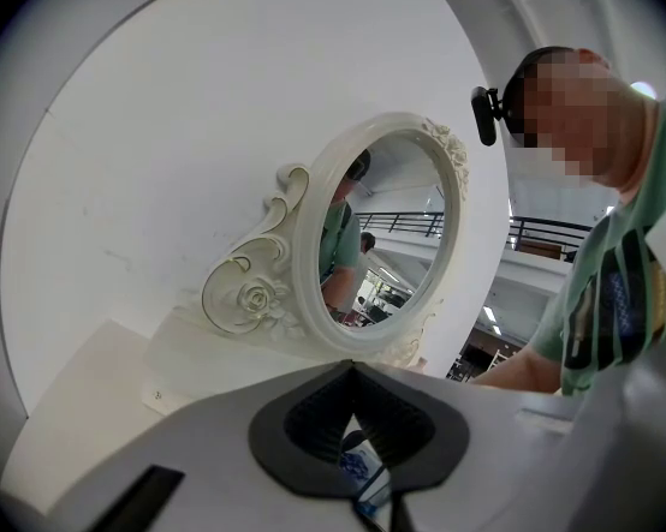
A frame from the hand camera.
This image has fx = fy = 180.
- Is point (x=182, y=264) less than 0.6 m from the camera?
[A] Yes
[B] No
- [A] Yes
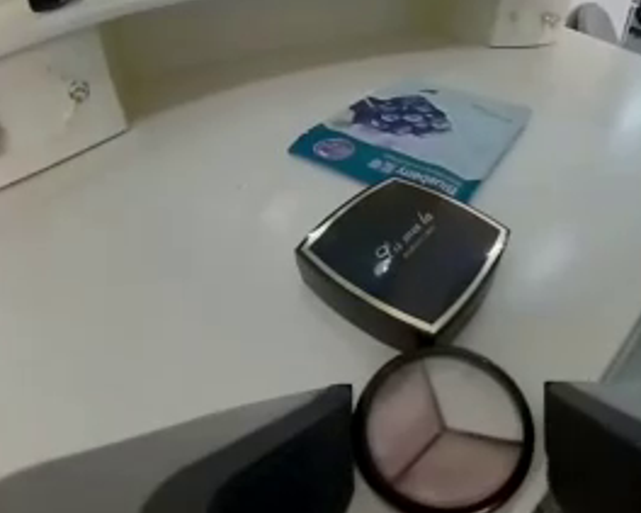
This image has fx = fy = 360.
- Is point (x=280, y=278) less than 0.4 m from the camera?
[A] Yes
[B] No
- [A] Yes
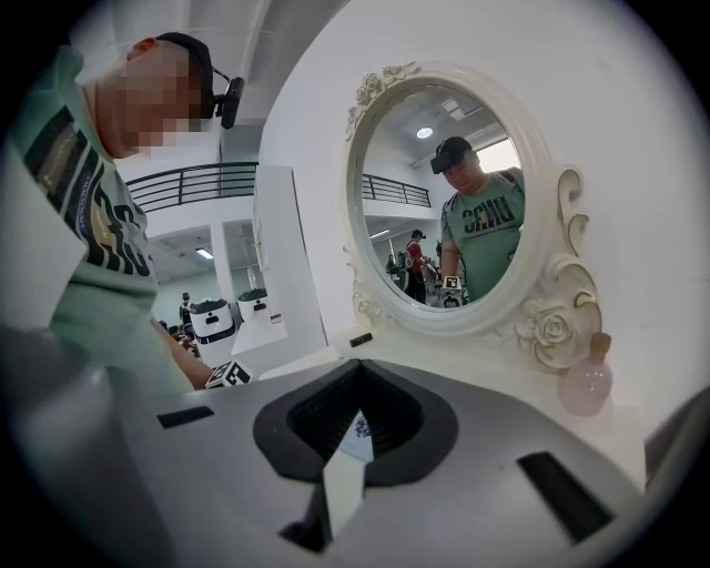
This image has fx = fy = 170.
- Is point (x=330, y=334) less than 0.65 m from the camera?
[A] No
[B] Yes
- [A] No
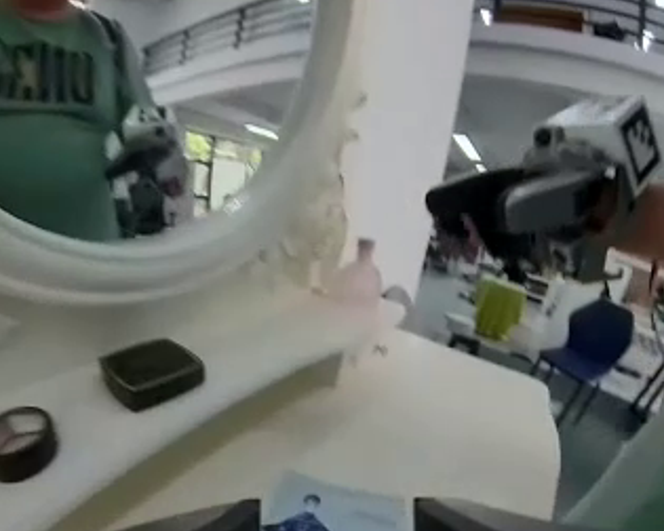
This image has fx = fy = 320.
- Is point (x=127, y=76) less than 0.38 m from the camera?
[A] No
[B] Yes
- [B] Yes
